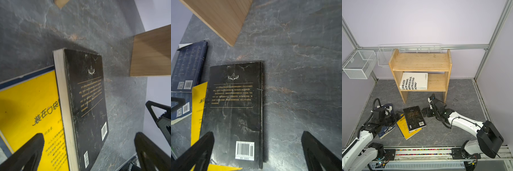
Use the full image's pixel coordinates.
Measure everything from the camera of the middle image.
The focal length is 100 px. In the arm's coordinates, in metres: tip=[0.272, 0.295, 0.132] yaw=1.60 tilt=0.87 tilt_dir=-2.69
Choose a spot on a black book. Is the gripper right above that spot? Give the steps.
Black book: at (235, 110)
Where the gripper would land: (281, 125)
Gap right in the image ≈ -0.095 m
Gap up in the image ≈ 0.027 m
Image right, in the arm's axes = (cos(yaw), sin(yaw)) = (cos(1.60), sin(1.60)) = (-0.029, 1.000)
Image up, in the arm's axes = (-sin(yaw), cos(yaw)) = (-1.000, -0.029)
Move = gap right × image right + gap up × image up = -0.095 × (-0.029, 1.000) + 0.027 × (-1.000, -0.029) = (-0.024, -0.096) m
Target = tip + move = (0.272, 0.295) + (-0.024, -0.096) = (0.248, 0.199) m
Distance to move = √((-0.024)² + (-0.096)²) = 0.099 m
Lined up (within 0.02 m)? 0.099 ≥ 0.02, so no
